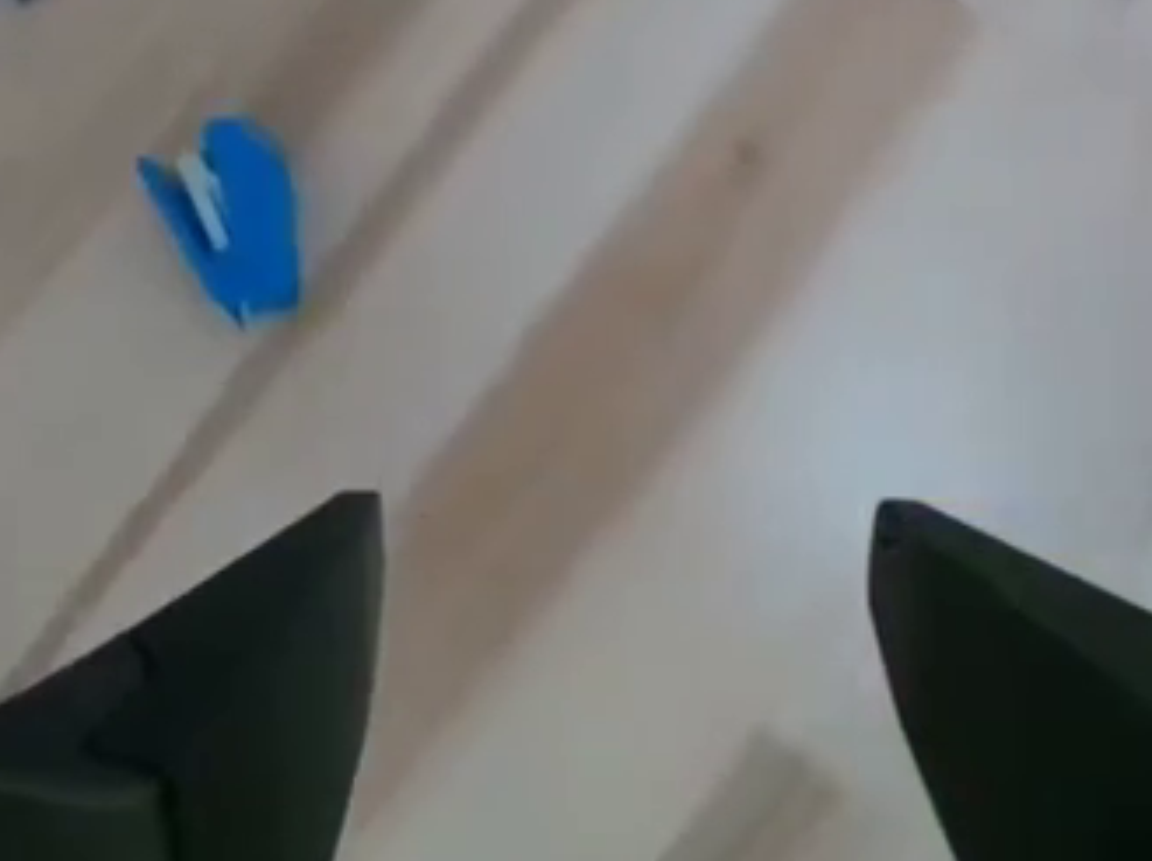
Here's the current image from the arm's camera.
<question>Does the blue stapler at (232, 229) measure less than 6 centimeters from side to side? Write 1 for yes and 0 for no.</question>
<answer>1</answer>
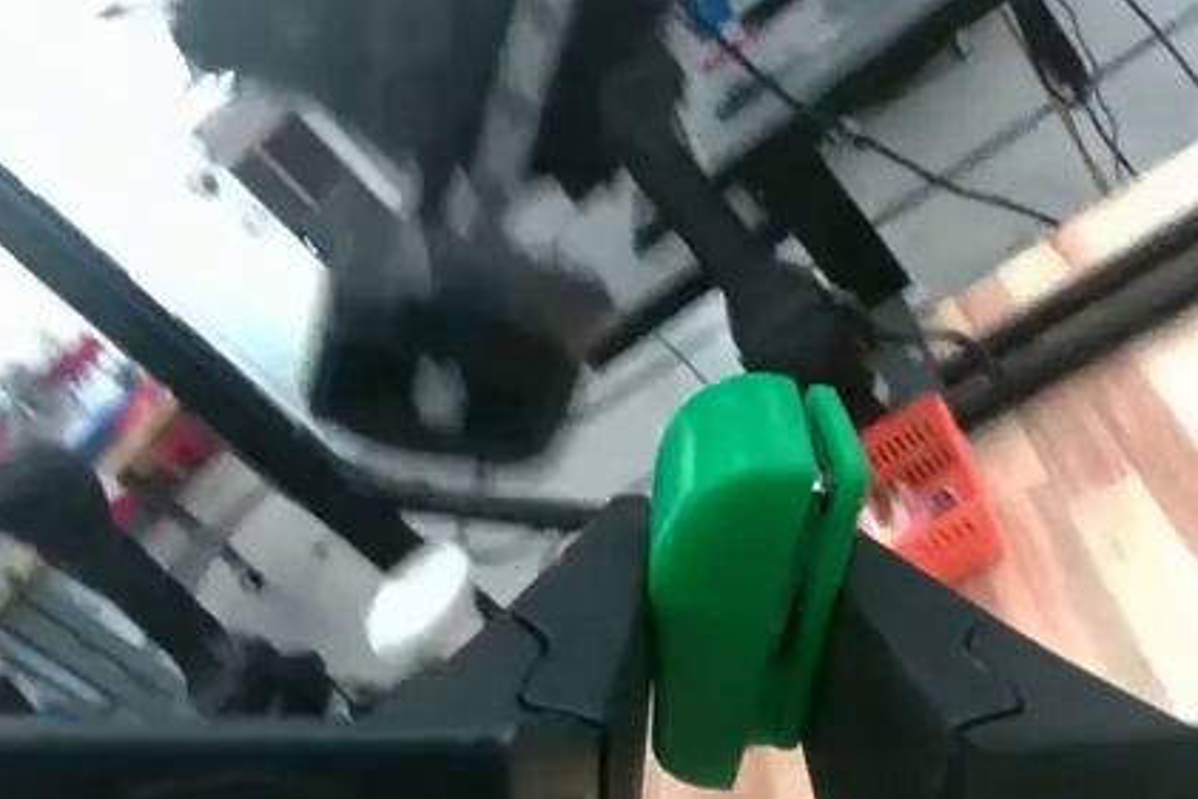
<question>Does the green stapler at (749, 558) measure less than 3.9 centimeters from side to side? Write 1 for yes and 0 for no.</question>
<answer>1</answer>
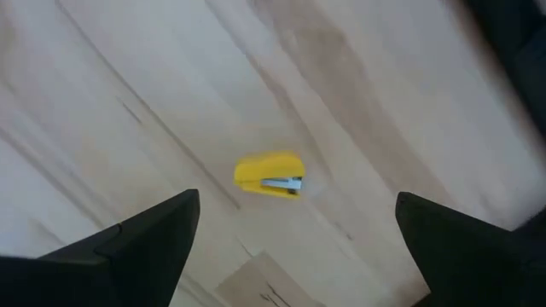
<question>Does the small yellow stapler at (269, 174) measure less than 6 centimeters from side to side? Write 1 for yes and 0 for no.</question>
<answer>1</answer>
